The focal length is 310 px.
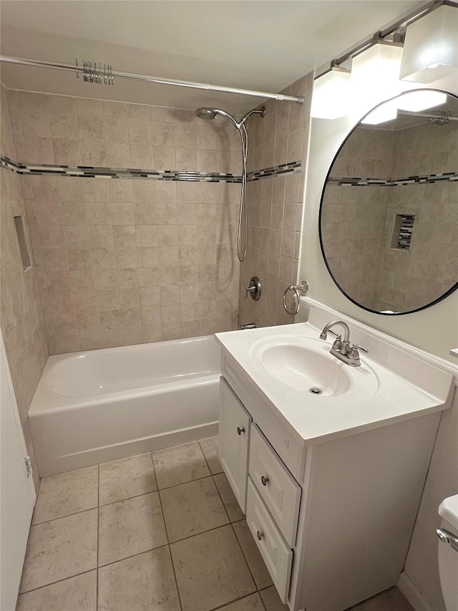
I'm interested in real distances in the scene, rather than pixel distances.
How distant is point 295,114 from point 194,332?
1.74 meters

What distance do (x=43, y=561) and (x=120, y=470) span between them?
520 millimetres

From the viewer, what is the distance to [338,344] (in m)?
1.30

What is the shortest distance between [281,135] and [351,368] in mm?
1398

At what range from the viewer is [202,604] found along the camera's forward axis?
1205mm

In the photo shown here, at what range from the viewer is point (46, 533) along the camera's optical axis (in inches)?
57.7

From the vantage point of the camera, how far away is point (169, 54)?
4.60 ft

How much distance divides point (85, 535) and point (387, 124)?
2175 millimetres

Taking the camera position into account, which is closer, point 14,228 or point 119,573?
point 119,573

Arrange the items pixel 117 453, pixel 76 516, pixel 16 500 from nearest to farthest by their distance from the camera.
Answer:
pixel 16 500 → pixel 76 516 → pixel 117 453

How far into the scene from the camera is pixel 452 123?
963mm

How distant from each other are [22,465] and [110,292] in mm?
1248

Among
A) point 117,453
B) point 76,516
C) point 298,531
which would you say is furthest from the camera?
point 117,453

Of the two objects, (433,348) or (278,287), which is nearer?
(433,348)

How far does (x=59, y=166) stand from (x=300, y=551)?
7.80 ft

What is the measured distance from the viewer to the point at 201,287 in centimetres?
260

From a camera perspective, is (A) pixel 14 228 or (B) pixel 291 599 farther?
(A) pixel 14 228

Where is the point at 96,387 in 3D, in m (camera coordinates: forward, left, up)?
(2.38, 1.01, -0.62)

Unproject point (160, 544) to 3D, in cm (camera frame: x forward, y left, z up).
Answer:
(142, 31, -108)

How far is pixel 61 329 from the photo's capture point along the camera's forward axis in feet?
7.54

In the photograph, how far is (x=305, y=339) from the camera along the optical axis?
1.47 metres

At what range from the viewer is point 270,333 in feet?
4.89

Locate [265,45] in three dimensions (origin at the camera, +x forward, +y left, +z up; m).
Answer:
(1.30, -0.15, 1.08)
